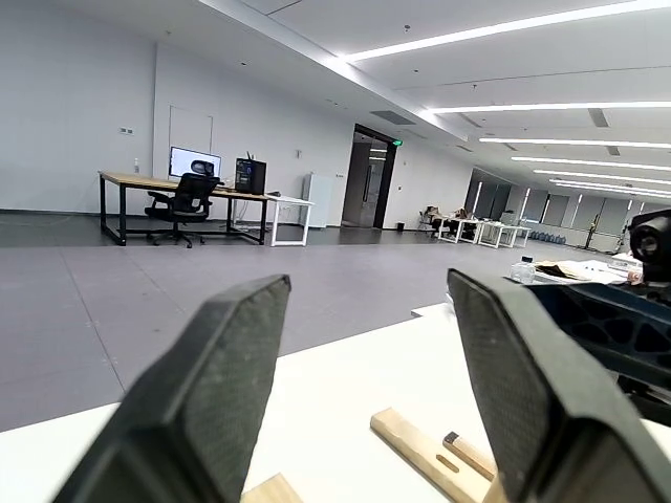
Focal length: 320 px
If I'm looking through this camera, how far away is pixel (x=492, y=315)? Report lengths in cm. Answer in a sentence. The depth is 6.8 cm.
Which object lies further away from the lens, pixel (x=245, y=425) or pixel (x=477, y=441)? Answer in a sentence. It would be pixel (x=477, y=441).
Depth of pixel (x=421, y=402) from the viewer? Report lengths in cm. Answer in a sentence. The camera is 49.4 cm from pixel (x=421, y=402).
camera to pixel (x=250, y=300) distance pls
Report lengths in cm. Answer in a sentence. It's 7.4 cm away.
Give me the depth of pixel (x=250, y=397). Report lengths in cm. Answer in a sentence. The camera is 7.5 cm from pixel (x=250, y=397).
